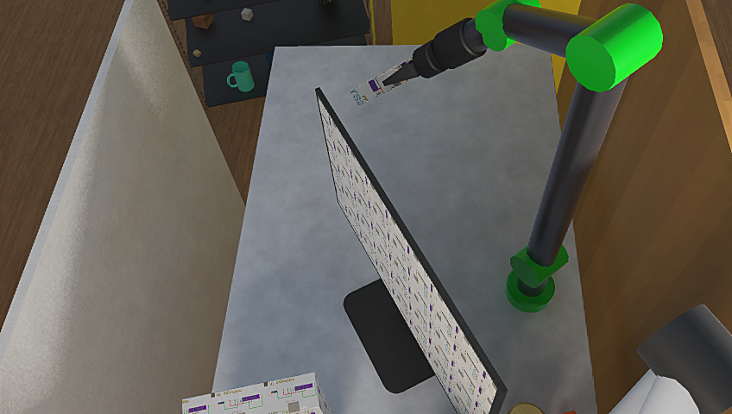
Q: depth from camera for the point at (279, 388)
No need to be exact. Answer in a sentence.
A: The camera is 927 mm from the point at (279, 388).
Q: What's the distance from my viewpoint to the point at (172, 410)? No need to be exact. Tell me briefly.
A: Roughly 1706 mm from the viewpoint.
Q: For the box located at (376, 85) and the point at (597, 36), which is farther from the camera? Tell me briefly.
A: Probably the box located at (376, 85).
